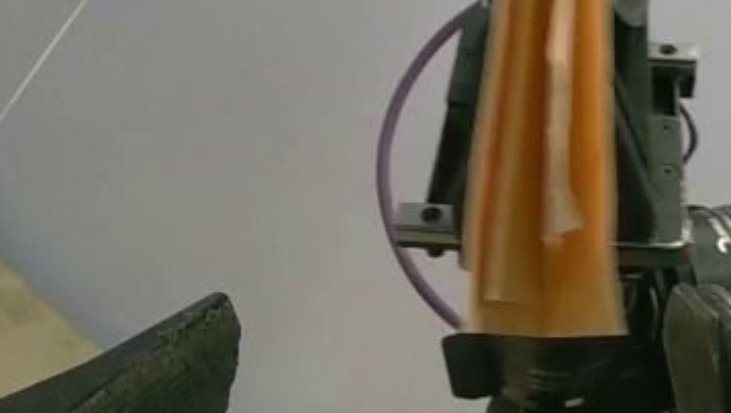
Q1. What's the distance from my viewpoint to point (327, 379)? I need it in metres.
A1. 0.855 metres

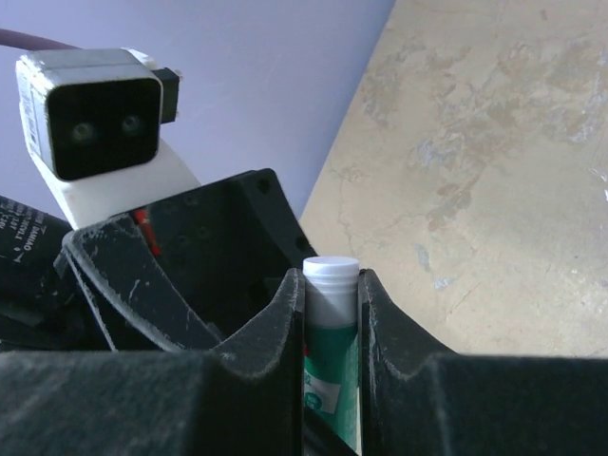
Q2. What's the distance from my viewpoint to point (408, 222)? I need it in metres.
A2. 0.455 metres

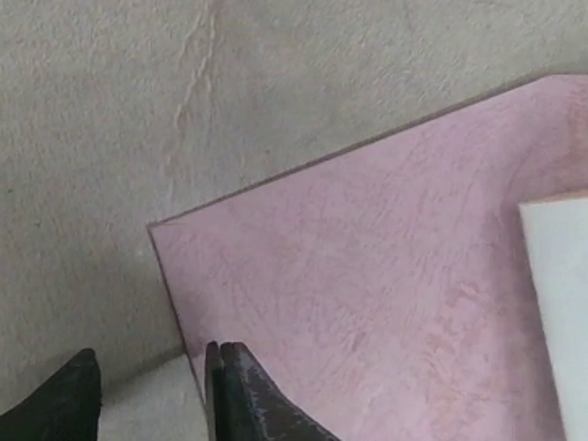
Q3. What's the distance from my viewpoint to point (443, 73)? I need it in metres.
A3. 0.174 metres

